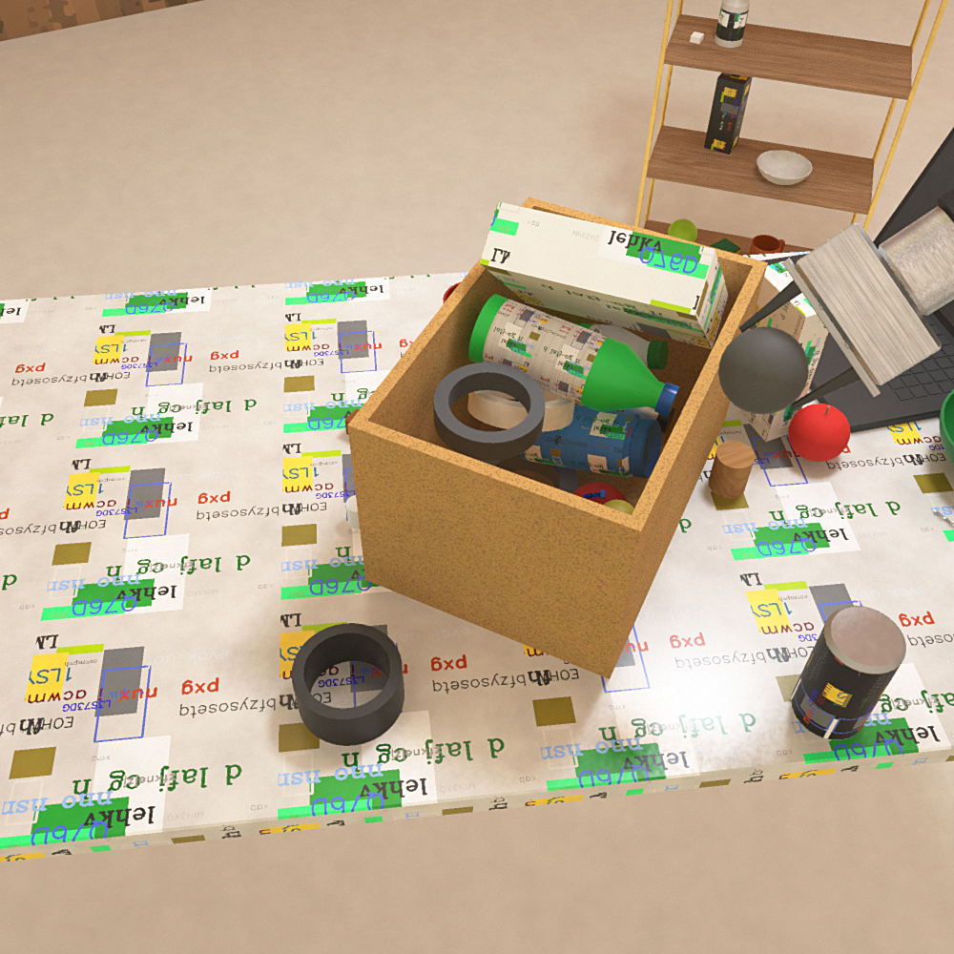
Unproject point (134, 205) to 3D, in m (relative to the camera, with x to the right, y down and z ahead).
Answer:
(-0.981, -0.778, 2.920)

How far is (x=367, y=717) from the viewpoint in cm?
87.1

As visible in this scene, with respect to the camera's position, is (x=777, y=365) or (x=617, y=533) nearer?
(x=777, y=365)

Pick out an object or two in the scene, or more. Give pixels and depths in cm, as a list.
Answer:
- ball (763, 370): 74.9 cm

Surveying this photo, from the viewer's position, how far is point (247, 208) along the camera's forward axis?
2.918 metres

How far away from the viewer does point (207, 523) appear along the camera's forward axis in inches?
41.93

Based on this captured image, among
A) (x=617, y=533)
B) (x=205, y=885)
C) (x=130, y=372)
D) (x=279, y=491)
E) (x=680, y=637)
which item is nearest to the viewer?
(x=617, y=533)

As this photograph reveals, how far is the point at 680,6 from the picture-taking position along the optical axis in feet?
8.009

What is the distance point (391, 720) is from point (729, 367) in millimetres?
423

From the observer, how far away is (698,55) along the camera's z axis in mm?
2319

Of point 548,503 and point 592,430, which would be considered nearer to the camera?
point 548,503

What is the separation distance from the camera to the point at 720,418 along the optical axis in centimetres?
111.6

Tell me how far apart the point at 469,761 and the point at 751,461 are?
43.4 cm

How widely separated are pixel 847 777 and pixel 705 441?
1.024 metres

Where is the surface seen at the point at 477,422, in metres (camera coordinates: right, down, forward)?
(0.001, -0.062, 1.145)

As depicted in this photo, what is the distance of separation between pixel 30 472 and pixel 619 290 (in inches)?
26.23

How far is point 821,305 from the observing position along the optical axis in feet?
2.447

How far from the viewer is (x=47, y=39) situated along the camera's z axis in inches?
141.46
